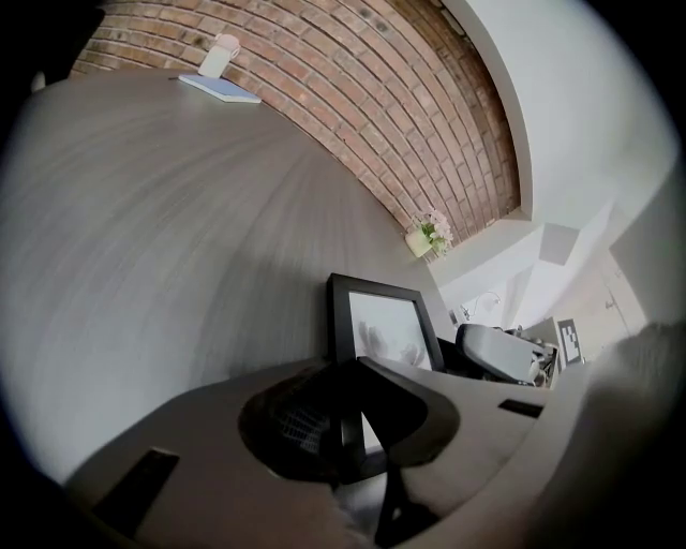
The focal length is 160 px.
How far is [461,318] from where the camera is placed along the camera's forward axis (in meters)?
1.264

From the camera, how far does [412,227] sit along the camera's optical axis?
78.0cm

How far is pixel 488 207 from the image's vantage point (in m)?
0.673

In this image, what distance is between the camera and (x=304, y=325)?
0.107 meters

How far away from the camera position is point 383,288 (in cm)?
14.6

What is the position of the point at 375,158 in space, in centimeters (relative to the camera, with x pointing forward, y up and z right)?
(52.2, 43.6, 11.7)

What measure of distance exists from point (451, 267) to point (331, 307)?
986mm

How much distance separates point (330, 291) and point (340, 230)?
0.390 feet

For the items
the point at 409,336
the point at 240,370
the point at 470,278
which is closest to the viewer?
the point at 240,370

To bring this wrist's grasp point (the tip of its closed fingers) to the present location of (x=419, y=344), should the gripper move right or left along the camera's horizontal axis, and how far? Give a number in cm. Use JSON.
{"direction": "right", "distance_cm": 5.9}

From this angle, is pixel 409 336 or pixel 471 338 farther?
pixel 409 336

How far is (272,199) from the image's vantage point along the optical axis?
14.9 cm

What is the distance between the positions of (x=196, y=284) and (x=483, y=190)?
40.58 inches

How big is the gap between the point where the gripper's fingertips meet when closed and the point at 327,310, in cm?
3.9

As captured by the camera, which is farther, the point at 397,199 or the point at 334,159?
the point at 397,199

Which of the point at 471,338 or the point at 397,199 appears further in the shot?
the point at 397,199

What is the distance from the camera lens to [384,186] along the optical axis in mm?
610

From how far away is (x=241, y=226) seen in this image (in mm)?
107

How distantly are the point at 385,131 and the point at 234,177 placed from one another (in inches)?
22.76

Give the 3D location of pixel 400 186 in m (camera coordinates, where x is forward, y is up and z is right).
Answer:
(0.611, 0.374, 0.235)

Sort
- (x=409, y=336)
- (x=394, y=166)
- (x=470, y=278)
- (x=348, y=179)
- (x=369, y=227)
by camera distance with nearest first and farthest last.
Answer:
(x=409, y=336), (x=369, y=227), (x=348, y=179), (x=394, y=166), (x=470, y=278)

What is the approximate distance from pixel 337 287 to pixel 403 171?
25.48 inches

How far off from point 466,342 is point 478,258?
95.9cm

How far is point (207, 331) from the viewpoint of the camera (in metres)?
0.062

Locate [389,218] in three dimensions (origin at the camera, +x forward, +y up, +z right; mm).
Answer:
(621, 229, 183)

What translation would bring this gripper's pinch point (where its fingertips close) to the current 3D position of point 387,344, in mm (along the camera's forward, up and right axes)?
(12, -3, 27)

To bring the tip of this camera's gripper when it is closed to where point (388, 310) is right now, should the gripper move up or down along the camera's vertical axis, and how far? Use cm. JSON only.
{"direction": "up", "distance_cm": 2.2}
